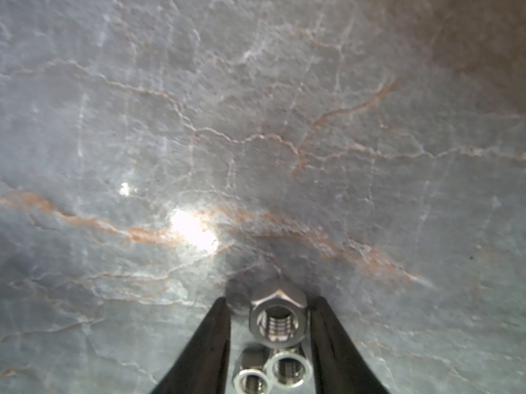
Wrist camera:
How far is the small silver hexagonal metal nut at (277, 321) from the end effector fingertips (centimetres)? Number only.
0.4
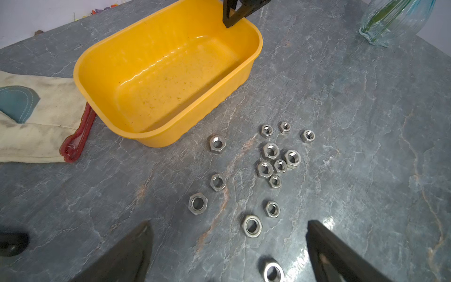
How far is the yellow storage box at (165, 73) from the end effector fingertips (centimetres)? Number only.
27.4
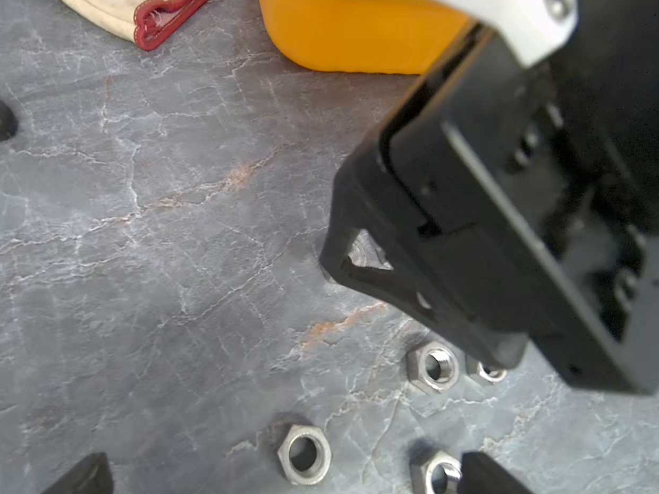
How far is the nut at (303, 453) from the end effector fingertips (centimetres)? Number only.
8.8
